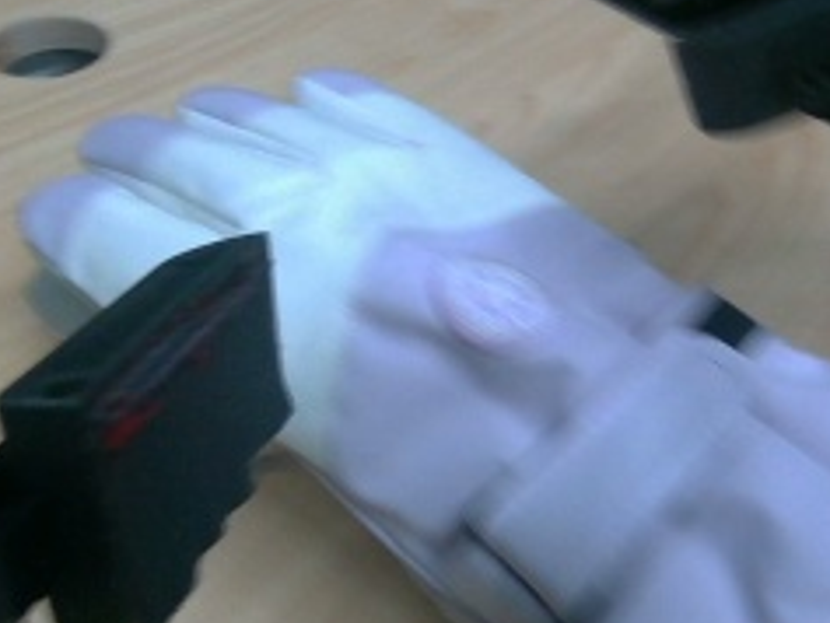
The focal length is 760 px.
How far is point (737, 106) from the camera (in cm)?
15.6
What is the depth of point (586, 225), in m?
0.213
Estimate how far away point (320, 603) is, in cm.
19.8
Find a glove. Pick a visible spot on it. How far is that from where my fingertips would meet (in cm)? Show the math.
Where the fingertips would meet: pixel (590, 302), depth ≈ 11.4 cm
Glove: pixel (663, 498), depth ≈ 16.2 cm
Forward = object depth − fingertip depth = 16.2 − 11.4 = 4.8 cm
Right of the fingertips ≈ 2.0 cm
Down from the fingertips ≈ 4.5 cm
Straight-line distance = √(forward² + right² + down²) = √(4.8² + 2.0² + 4.5²) = 6.9 cm
